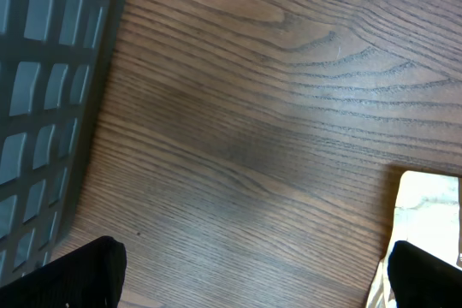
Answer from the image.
The grey basket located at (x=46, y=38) lies roughly 13.7 cm from the fingertips.
The snack bag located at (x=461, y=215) lies roughly 18.1 cm from the fingertips.
